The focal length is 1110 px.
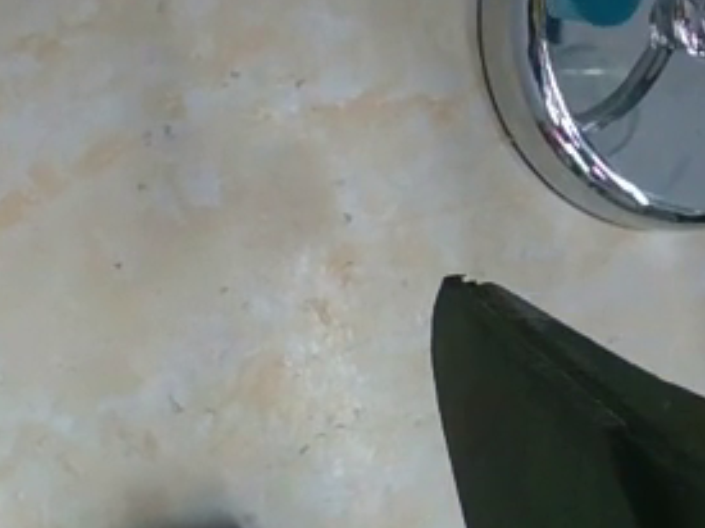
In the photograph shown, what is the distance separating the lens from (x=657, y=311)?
1.389 ft

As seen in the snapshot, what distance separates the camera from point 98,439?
34.9 cm

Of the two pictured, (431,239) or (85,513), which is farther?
(431,239)

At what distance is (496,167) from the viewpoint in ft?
1.286

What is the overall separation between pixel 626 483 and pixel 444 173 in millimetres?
288

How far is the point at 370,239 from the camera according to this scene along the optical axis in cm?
37.7

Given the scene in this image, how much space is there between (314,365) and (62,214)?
98 millimetres

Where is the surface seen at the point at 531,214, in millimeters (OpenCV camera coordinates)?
(59, -18, 399)

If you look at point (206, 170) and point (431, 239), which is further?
point (431, 239)

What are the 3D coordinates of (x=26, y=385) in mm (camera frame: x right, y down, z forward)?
(-101, 38, 338)

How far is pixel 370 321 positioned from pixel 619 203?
9.3 cm

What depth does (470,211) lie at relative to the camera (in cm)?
39.0

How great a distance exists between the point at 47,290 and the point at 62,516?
0.237ft

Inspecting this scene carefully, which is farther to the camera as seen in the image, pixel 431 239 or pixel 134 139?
pixel 431 239

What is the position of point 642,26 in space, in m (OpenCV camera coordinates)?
(0.094, -0.079, 0.385)

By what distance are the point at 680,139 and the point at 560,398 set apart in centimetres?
30.0

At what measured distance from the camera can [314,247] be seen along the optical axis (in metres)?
0.369

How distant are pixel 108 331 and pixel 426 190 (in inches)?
4.60

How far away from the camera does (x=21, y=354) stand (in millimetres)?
336

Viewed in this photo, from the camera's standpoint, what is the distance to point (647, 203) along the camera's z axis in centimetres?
39.6

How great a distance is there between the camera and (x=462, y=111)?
38.5cm
